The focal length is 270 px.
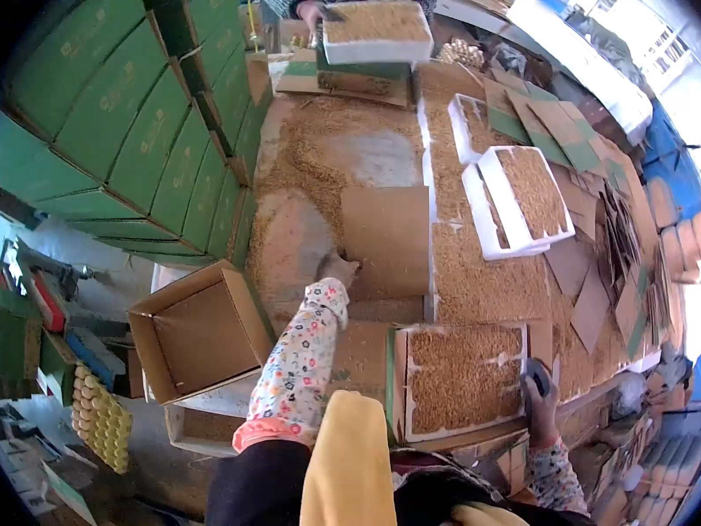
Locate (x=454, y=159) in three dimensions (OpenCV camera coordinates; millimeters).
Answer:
(279, -284, 657)

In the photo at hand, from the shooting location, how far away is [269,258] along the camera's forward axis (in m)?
0.612

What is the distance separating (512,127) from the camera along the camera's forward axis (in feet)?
1.991

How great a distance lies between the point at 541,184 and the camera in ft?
1.593

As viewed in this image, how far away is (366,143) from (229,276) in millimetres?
519

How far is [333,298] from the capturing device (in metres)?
0.419

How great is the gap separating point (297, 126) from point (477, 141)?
0.510 metres

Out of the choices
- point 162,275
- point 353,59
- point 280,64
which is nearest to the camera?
point 353,59

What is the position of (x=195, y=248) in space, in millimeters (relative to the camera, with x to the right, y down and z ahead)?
(-267, -26, 407)

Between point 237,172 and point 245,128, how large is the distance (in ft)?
0.391

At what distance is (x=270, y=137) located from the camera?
70.2cm

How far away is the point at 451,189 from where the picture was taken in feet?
2.063

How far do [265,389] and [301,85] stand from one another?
2.821 ft

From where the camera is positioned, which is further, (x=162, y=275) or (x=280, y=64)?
(x=280, y=64)

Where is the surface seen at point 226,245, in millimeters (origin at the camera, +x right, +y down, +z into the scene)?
(-256, -37, 513)

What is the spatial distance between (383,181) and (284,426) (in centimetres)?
61.8

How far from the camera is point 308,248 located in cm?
63.3

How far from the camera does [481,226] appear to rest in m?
0.583

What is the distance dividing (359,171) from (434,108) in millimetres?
334

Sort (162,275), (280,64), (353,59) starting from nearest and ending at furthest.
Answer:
(353,59), (162,275), (280,64)

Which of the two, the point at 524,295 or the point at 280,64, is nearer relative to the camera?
the point at 524,295

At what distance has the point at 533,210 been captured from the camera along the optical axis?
467 mm

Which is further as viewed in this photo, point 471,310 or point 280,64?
point 280,64
